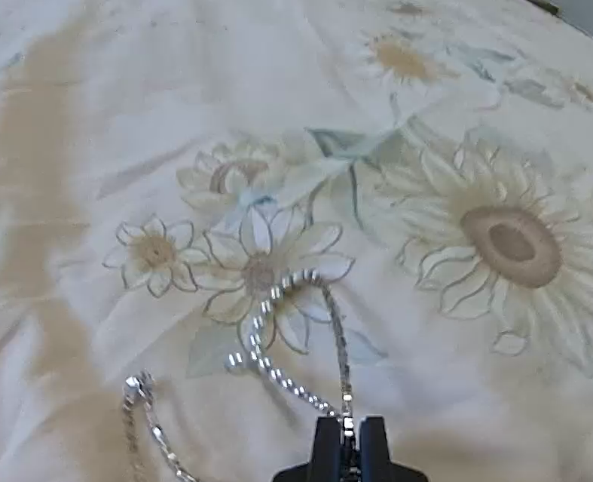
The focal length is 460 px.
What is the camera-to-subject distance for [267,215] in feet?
0.614

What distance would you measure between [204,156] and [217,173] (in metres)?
0.015

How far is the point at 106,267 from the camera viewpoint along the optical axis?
6.53 inches

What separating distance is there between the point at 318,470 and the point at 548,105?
344 millimetres

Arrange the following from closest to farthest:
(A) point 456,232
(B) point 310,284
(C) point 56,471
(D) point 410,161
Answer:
(C) point 56,471, (B) point 310,284, (A) point 456,232, (D) point 410,161

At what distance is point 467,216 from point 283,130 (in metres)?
0.102

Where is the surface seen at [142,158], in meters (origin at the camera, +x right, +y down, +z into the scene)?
(-0.074, -0.041, 0.212)

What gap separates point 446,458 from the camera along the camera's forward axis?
0.126 meters

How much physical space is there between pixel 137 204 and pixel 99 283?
42 millimetres

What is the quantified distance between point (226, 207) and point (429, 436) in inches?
4.64

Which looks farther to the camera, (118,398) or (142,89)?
(142,89)

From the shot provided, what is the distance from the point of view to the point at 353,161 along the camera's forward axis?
0.722 ft

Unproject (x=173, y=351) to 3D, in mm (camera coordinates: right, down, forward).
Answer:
(-41, 35, 147)

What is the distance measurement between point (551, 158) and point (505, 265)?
0.393ft

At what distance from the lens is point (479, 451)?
12.6 centimetres

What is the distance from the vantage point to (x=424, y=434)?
0.131m

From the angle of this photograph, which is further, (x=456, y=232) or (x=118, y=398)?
(x=456, y=232)

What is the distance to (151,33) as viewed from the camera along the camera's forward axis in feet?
1.058

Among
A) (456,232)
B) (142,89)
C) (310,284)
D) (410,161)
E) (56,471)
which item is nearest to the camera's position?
(56,471)

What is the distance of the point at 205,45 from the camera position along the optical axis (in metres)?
0.313

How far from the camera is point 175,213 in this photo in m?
0.187

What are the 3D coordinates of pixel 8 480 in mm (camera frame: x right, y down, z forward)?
(-89, 66, 105)

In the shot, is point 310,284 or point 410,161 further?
point 410,161
